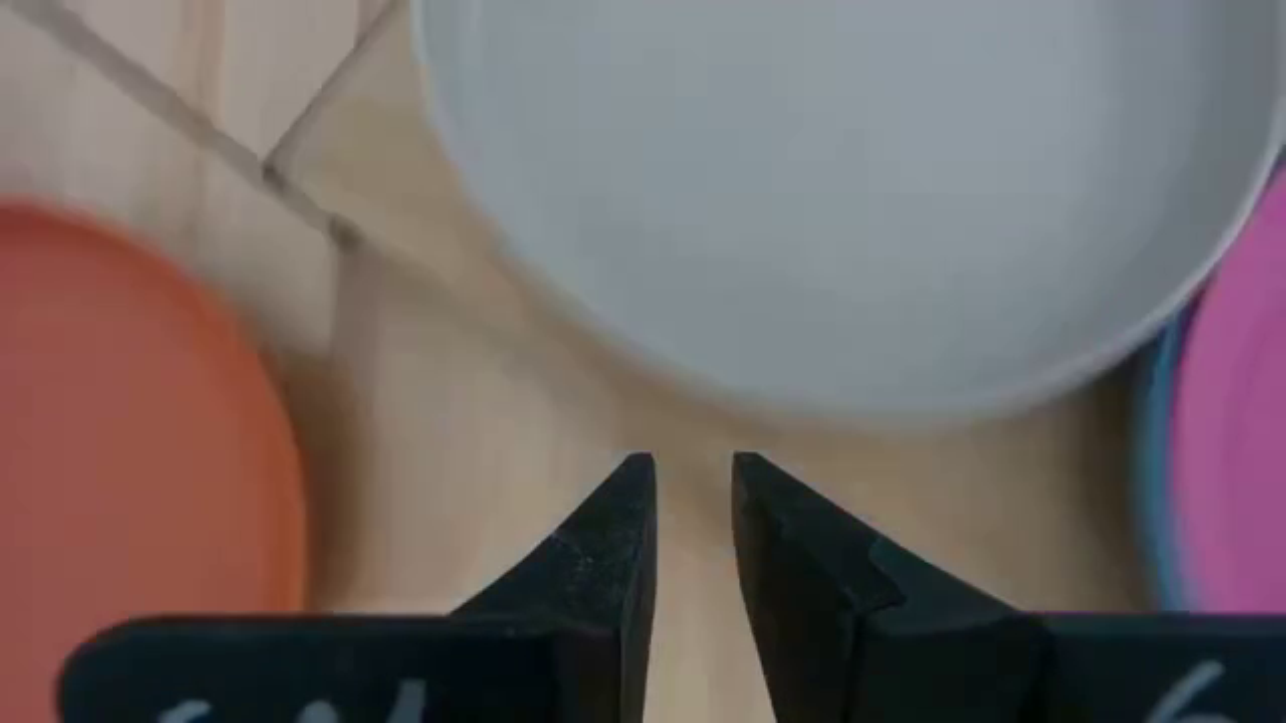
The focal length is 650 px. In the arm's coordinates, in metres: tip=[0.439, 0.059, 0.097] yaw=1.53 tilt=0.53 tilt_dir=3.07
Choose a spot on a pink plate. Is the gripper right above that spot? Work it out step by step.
Pink plate: pixel (1212, 444)
Spot straight below the gripper: (667, 475)
Error right in the picture ~ 0.113 m
Error up in the picture ~ 0.007 m
Picture right, in the arm's axes = (cos(yaw), sin(yaw)) = (cos(1.53), sin(1.53)) = (0.041, 0.999)
Picture up, in the arm's axes = (-sin(yaw), cos(yaw)) = (-0.999, 0.041)
Move = error right * picture right + error up * picture up = 0.113 * (0.041, 0.999) + 0.007 * (-0.999, 0.041) = (-0.002, 0.113) m
Goal = tip + move = (0.439, 0.059) + (-0.002, 0.113) = (0.437, 0.172) m
Distance to move = sqrt((-0.002)**2 + 0.113**2) = 0.113 m
Lined up (within 0.02 m)? 0.113 >= 0.02, so no
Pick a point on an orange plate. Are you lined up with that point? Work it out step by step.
Orange plate: pixel (149, 458)
Spot straight below the gripper: (667, 475)
Error right in the picture ~ -0.158 m
Error up in the picture ~ 0.005 m
Picture right, in the arm's axes = (cos(yaw), sin(yaw)) = (cos(1.53), sin(1.53)) = (0.041, 0.999)
Picture up, in the arm's axes = (-sin(yaw), cos(yaw)) = (-0.999, 0.041)
Move = error right * picture right + error up * picture up = -0.158 * (0.041, 0.999) + 0.005 * (-0.999, 0.041) = (-0.011, -0.158) m
Goal = tip + move = (0.439, 0.059) + (-0.011, -0.158) = (0.428, -0.099) m
Distance to move = sqrt((-0.011)**2 + (-0.158)**2) = 0.158 m
Lined up (within 0.02 m)? 0.158 >= 0.02, so no
